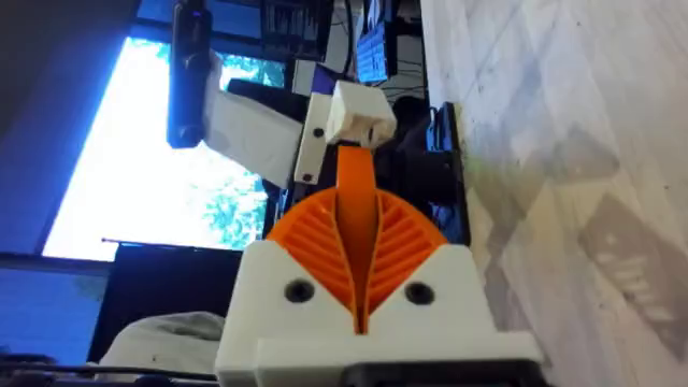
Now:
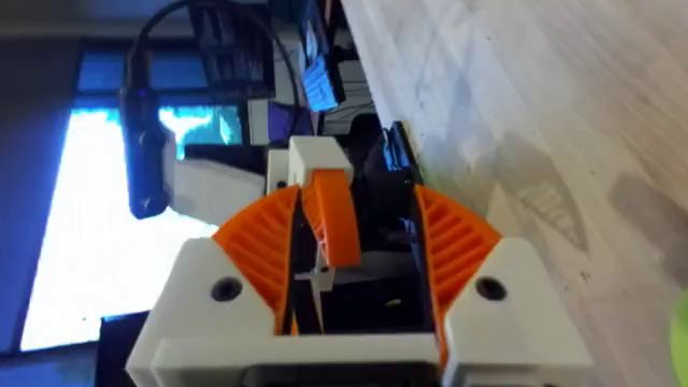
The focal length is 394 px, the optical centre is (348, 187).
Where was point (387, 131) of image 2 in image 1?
[435, 111]
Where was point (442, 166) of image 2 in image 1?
[488, 155]
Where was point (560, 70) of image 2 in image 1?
[656, 67]
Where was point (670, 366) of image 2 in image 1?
out of view
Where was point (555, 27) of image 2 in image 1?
[662, 17]
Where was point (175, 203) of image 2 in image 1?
[210, 139]
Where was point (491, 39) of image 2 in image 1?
[579, 24]
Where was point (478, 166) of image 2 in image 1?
[530, 160]
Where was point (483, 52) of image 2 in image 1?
[565, 37]
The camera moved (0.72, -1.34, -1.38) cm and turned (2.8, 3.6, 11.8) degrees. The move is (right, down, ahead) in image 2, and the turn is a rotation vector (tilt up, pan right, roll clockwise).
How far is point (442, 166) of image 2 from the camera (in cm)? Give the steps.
Match in image 1: (488, 155)
Lens distortion: small
Corrected for the turn = (488, 155) rotated by (-2.8, -3.6, -11.8) degrees = (453, 150)
Disparity in y = 150 - 166 = -16 px
Pixels from centre = 150 - 187 = -37 px
Depth = (focal length × move down - pixels from centre × move ahead) / disparity = (394 × (-1.34) - (-37) × (-1.38)) / (-16) = (-527.96 - 51.06) / (-16) = -579.02 / (-16) = 36.2 cm
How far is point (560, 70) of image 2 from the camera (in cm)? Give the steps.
Match in image 1: (656, 67)
Lens distortion: small
Corrected for the turn = (656, 67) rotated by (-2.8, -3.6, -11.8) degrees = (587, 38)
Disparity in y = 38 - 70 = -32 px
Pixels from centre = 38 - 187 = -149 px
Depth = (focal length × move down - pixels from centre × move ahead) / disparity = (394 × (-1.34) - (-149) × (-1.38)) / (-32) = (-527.96 - 205.62) / (-32) = -733.58 / (-32) = 22.9 cm
